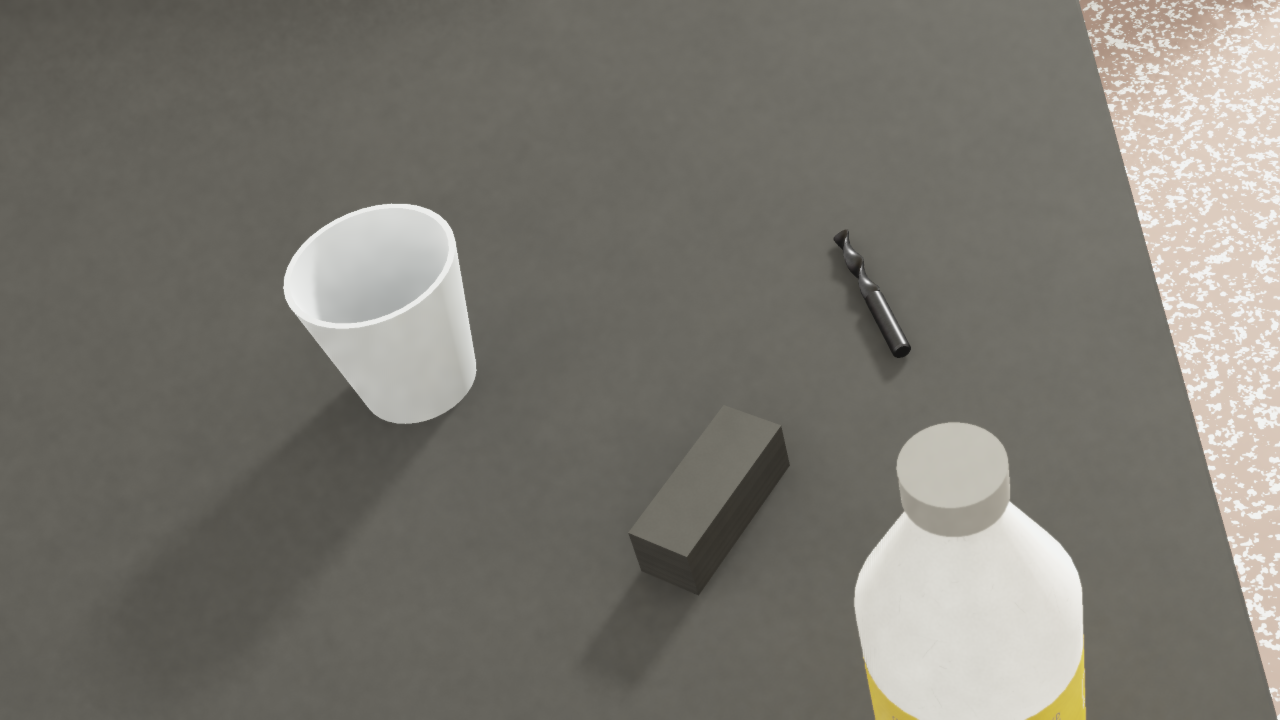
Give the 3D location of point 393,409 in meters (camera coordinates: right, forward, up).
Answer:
(-0.116, 0.793, -0.023)

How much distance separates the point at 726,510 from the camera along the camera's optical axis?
698mm

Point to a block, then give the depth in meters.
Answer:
(710, 499), 0.698 meters

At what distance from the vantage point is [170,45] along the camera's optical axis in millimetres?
1078

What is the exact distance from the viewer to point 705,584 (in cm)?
70.2

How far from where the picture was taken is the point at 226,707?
0.710m

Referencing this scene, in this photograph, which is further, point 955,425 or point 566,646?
point 566,646

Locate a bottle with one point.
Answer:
(968, 595)

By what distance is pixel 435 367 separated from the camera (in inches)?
30.57

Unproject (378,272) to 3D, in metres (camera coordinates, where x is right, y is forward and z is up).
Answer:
(-0.126, 0.812, 0.042)

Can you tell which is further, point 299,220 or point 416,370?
point 299,220

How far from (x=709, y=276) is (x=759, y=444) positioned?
141 mm

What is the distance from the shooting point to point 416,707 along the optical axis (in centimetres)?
69.0

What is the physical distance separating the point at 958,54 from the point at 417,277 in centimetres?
32.1

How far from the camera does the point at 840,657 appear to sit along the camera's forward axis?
66.5 cm

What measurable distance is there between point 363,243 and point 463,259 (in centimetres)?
8.5

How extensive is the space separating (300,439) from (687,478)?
210mm

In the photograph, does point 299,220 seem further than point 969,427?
Yes

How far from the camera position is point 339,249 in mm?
797
